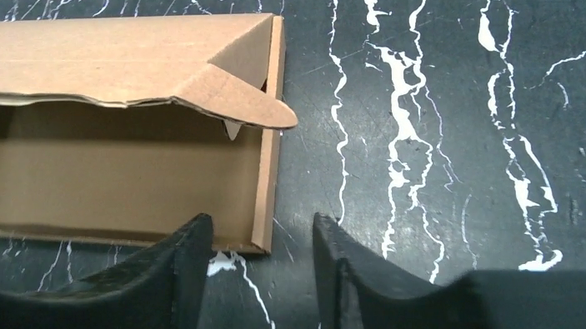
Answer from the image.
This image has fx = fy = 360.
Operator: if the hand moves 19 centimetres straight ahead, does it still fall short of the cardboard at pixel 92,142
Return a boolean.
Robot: false
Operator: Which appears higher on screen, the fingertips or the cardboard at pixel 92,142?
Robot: The cardboard at pixel 92,142 is higher in the shot.
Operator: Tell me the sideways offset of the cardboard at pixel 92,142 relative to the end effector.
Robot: It comes to 4.3 inches left.
